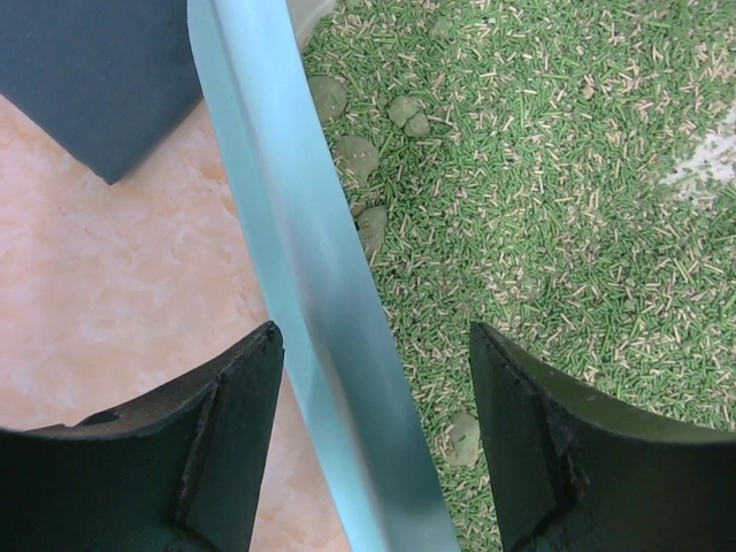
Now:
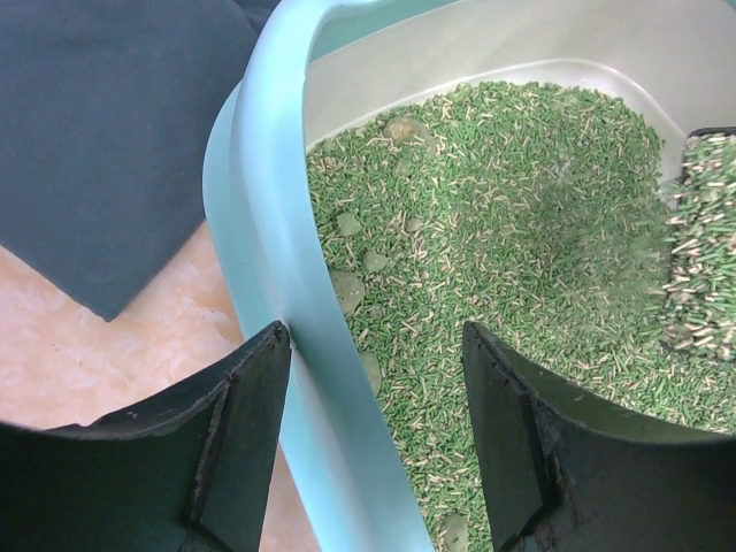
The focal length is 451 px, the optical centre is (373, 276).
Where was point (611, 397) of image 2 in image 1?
[666, 307]
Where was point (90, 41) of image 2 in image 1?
out of view
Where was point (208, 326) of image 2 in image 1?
[214, 199]
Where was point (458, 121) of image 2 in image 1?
out of view
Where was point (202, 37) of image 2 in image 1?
out of view
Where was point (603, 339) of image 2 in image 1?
[664, 243]
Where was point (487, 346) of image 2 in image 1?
on the gripper
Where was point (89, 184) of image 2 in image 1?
[87, 30]
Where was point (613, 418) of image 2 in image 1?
on the gripper
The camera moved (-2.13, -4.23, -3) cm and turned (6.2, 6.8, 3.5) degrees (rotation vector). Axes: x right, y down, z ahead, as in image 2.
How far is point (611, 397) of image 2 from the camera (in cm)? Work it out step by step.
In image 1: (666, 307)
Lens distortion: small
With the camera's turn undone = (666, 307) rotated by (-6.2, -6.8, -3.5) degrees = (600, 337)
Parallax in y = 337 − 397 = -60 px
Pixels from centre = 337 − 276 = 61 px
Depth = (focal length × move down − pixels from centre × move ahead) / parallax = (451 × (-4.23) − 61 × (-3)) / (-60) = (-1907.73 − (-183)) / (-60) = -1724.73 / (-60) = 28.7 cm
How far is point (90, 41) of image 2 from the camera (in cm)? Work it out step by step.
In image 1: out of view, so can't triangulate
Estimated depth ≈ 26.3 cm
